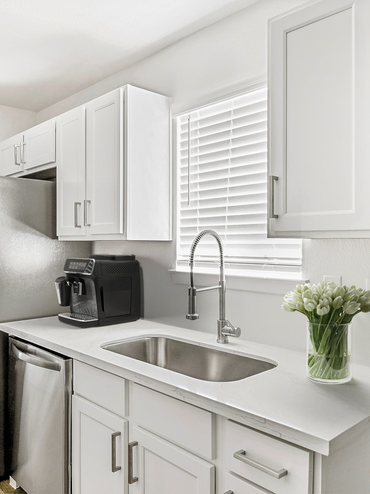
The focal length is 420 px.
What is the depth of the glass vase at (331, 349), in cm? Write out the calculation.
Edge pixels: (328, 324), (329, 383)
Actual size ≈ 18.9 cm
Size in the image = √((329 − 328)² + (383 − 324)²) = 59 px
Depth = focal length × actual size / size in the image = 420 × 18.9 / 59 = 134.5 cm
